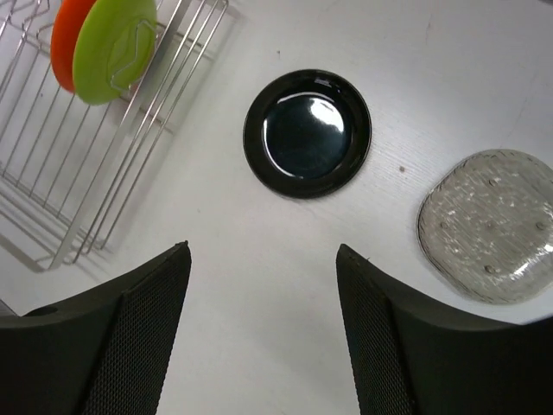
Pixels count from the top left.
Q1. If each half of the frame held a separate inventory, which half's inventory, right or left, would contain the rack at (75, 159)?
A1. left

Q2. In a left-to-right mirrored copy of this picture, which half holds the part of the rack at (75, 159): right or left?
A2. right

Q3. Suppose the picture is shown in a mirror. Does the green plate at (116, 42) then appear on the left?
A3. no

